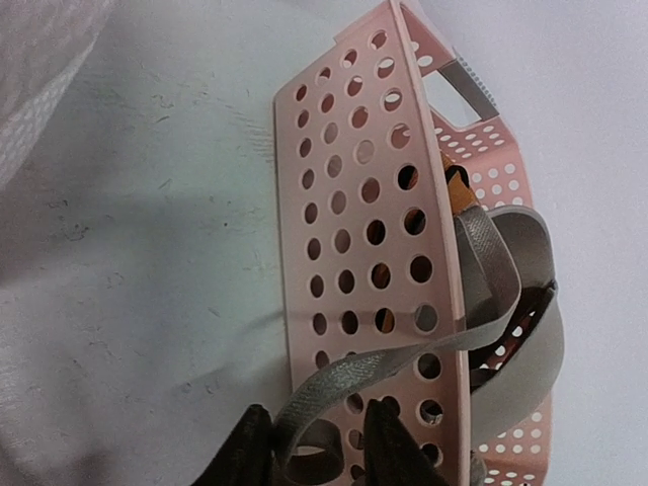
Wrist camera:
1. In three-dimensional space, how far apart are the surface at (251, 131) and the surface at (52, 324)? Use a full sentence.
The surface at (251, 131) and the surface at (52, 324) sit about 11.9cm from each other.
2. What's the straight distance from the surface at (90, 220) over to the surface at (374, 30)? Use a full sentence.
The real-world distance between the surface at (90, 220) and the surface at (374, 30) is approximately 12.6cm.
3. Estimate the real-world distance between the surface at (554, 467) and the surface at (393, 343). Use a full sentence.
Measured point to point, the surface at (554, 467) and the surface at (393, 343) are 65.6cm apart.
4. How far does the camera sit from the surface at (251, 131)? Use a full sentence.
Relative to the camera, the surface at (251, 131) sits at a depth of 15.7cm.
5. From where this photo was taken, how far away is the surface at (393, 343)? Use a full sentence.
The estimated depth of the surface at (393, 343) from the camera is 10.5cm.
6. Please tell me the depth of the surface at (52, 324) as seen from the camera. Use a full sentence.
The surface at (52, 324) is at a depth of 8.4cm.
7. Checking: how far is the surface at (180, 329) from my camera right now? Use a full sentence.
The camera sees the surface at (180, 329) at a depth of 11.6cm.
